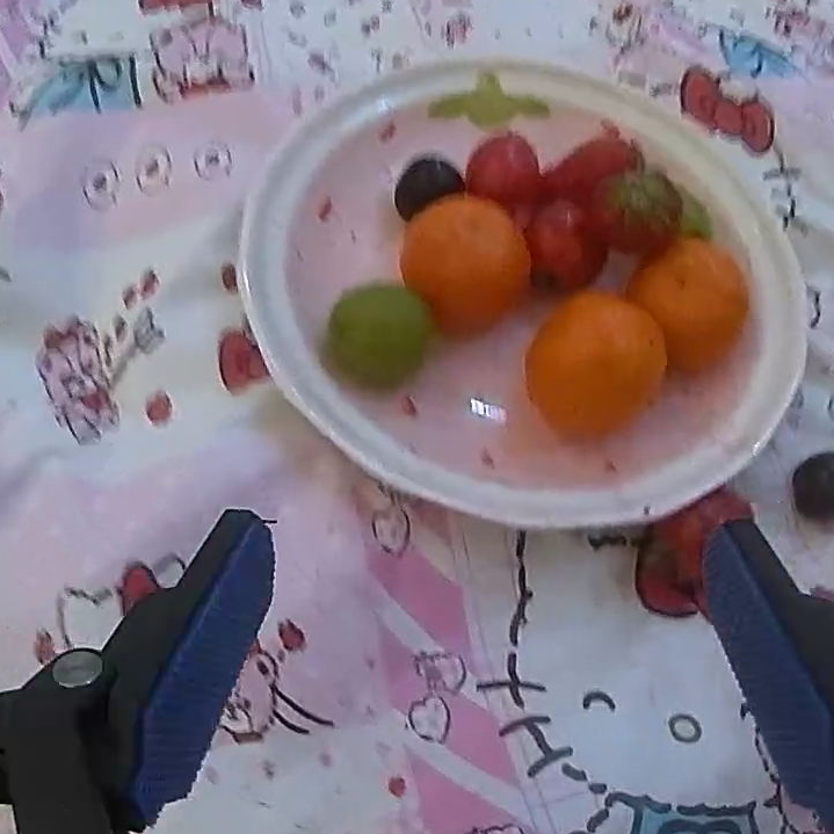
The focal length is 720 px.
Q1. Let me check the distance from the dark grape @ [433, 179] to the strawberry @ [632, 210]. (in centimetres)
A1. 7.1 centimetres

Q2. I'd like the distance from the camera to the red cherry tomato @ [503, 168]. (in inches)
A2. 10.2 inches

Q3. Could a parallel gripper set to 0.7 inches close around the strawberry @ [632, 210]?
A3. No

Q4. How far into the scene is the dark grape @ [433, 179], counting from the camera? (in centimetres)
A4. 24.9 centimetres

